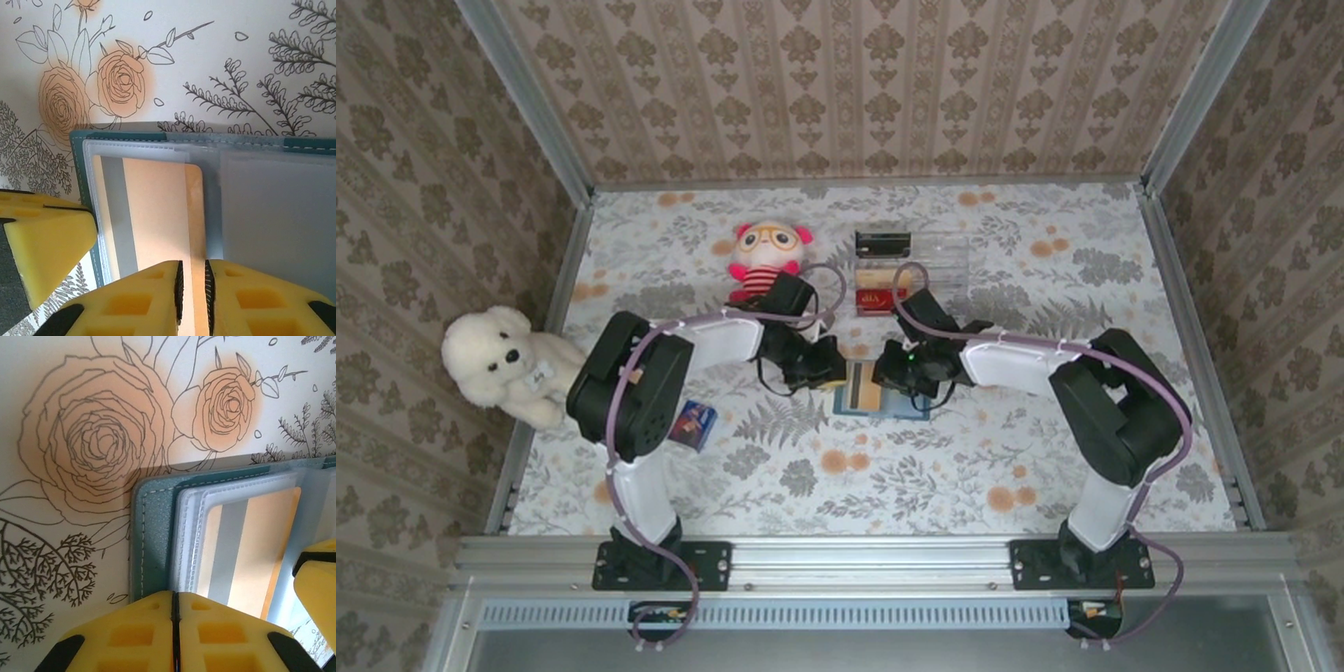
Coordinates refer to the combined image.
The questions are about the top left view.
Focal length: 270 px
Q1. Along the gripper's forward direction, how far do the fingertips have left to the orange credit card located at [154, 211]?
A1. Roughly 1.5 centimeters.

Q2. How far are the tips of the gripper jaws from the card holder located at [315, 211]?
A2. I'd put it at 4.8 centimeters.

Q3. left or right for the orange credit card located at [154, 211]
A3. I'm going with left.

